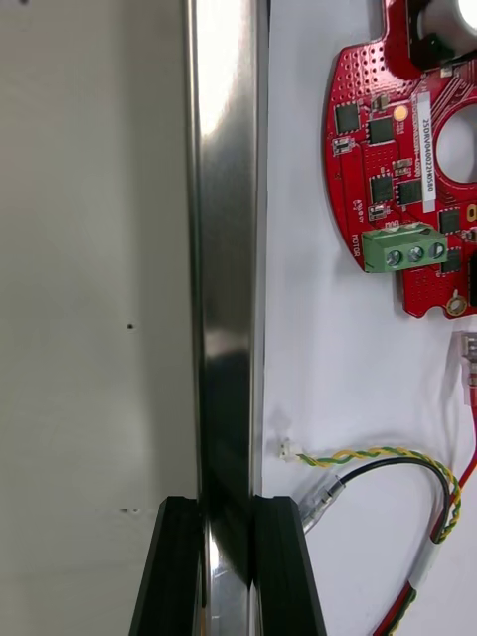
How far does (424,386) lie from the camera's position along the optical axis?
6.06 inches

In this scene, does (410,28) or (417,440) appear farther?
(417,440)

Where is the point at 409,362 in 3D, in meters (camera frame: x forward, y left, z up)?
(0.150, -0.069, -0.017)

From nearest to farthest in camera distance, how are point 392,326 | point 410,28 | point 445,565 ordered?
point 410,28, point 392,326, point 445,565

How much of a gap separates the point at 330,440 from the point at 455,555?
9.8 cm

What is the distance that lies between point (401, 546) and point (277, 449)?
8.5 cm

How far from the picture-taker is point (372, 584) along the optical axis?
0.599ft

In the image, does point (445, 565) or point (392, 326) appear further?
point (445, 565)

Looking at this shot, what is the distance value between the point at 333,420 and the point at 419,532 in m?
0.08

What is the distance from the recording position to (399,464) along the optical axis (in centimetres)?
16.3

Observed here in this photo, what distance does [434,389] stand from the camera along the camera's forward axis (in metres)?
0.15

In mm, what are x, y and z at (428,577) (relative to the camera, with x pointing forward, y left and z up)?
(187, -96, -126)

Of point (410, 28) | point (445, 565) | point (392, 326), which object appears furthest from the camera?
point (445, 565)

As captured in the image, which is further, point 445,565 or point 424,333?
point 445,565

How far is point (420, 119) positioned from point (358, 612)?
0.704 ft

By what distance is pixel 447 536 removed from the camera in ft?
0.59

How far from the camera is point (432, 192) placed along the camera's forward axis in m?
0.13

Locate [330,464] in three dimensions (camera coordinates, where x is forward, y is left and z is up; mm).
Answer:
(158, -41, -59)

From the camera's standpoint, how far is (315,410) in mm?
150

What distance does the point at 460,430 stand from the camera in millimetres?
163

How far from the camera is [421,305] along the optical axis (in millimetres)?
140

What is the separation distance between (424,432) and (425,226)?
3.34 inches

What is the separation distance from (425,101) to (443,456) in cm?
13.7
